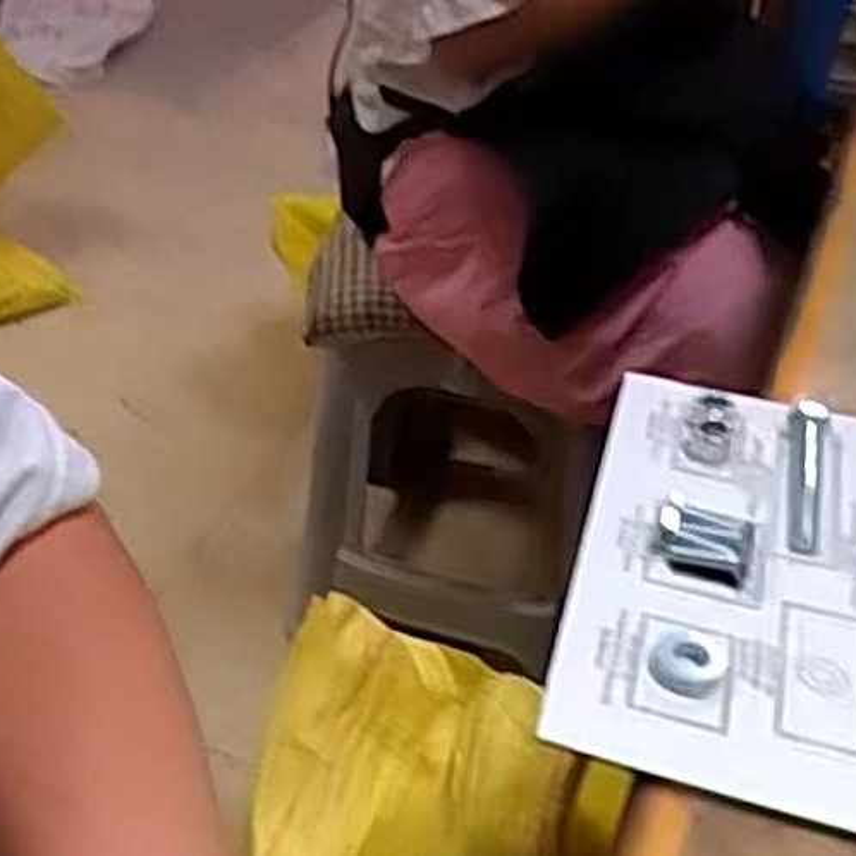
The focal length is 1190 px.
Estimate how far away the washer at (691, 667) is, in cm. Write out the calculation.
Endpoints: (651, 647), (724, 678)
Real size ≈ 2.8 cm
Size in pixels = √((724 - 651)² + (678 - 647)²) = 79 px
Depth = focal length × real size / size in pixels = 1190 × 2.8 / 79 = 42.2 cm
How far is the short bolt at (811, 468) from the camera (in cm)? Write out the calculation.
Endpoints: (813, 401), (804, 555)
Real size ≈ 6.5 cm
Size in pixels = √((813 - 804)² + (555 - 401)²) = 154 px
Depth = focal length × real size / size in pixels = 1190 × 6.5 / 154 = 50.2 cm
